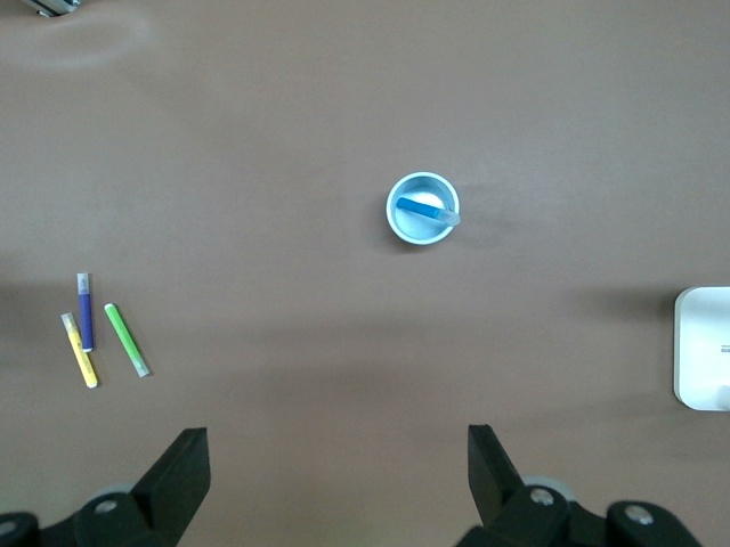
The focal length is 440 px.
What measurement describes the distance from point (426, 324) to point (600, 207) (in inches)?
11.59

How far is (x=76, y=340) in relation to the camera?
0.734 meters

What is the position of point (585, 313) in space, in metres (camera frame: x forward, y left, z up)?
(0.624, -0.310, -0.055)

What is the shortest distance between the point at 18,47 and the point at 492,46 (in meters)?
0.760

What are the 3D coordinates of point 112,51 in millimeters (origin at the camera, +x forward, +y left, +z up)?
(701, 409, 359)

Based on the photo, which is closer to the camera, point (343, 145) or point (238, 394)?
point (343, 145)

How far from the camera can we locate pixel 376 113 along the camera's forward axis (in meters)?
0.647

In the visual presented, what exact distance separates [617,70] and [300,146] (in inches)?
17.95

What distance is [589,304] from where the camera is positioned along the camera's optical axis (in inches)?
24.52

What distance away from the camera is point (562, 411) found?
2.095 feet

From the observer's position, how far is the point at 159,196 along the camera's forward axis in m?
0.705

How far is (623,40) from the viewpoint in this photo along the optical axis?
1.942ft

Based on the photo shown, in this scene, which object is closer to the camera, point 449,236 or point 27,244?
point 449,236

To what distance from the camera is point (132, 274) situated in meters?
0.722

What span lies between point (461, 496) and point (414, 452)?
9.6cm

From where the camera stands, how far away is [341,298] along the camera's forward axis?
26.55 inches

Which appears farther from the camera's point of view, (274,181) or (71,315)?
(71,315)

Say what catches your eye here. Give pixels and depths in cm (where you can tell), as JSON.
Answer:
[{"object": "blue marker", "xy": [427, 210], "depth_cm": 57.9}, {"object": "blue cup", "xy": [400, 223]}]
